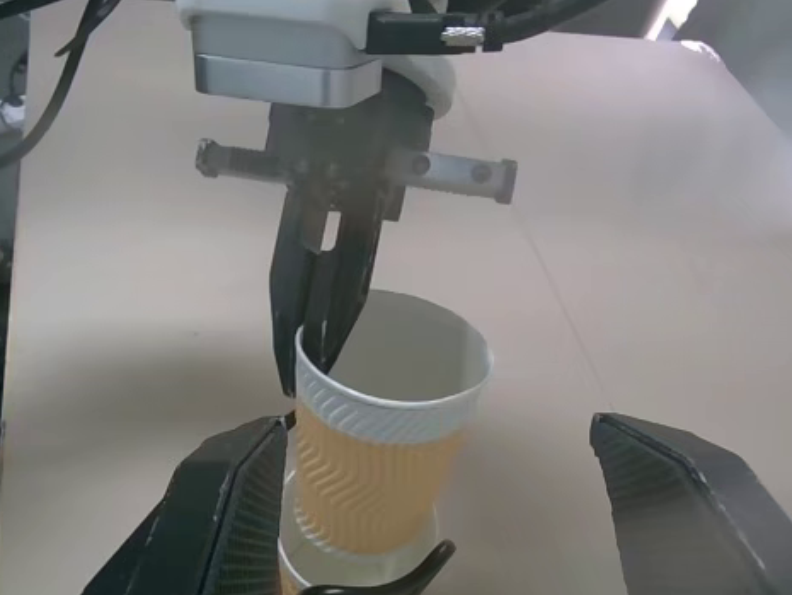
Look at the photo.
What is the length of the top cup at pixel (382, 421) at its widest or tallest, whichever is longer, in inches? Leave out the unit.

4.0

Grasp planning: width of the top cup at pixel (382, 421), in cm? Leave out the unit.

5.8

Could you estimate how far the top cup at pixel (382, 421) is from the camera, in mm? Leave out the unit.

214

